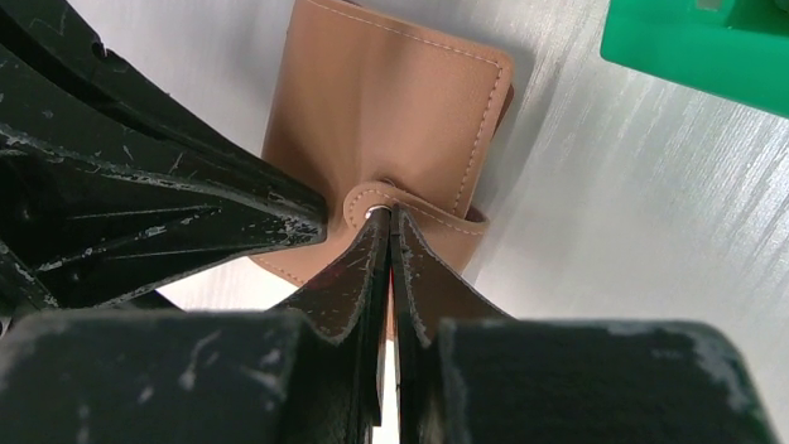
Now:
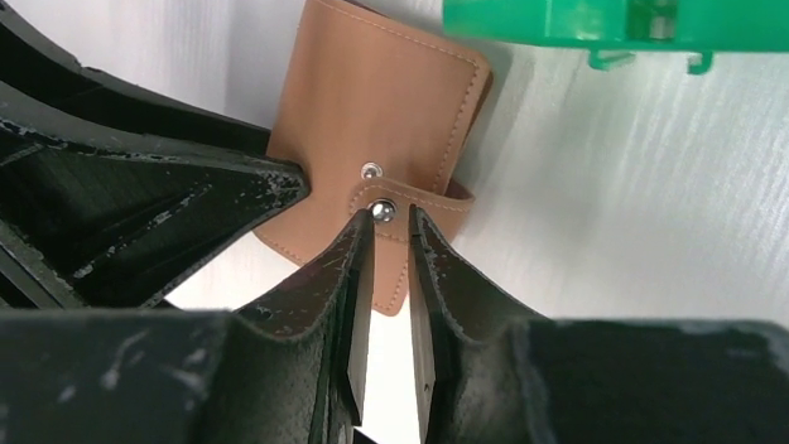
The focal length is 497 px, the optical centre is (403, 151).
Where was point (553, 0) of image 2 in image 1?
moved
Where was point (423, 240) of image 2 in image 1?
on the gripper
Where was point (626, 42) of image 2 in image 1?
moved
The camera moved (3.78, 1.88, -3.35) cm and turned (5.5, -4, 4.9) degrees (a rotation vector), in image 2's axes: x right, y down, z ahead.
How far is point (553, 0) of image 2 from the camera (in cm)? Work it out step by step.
In image 1: it moved, so can't triangulate
Depth ≈ 7.9 cm
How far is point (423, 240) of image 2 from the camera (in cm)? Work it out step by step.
In image 1: it moves with the camera, so can't triangulate
Depth ≈ 11.5 cm
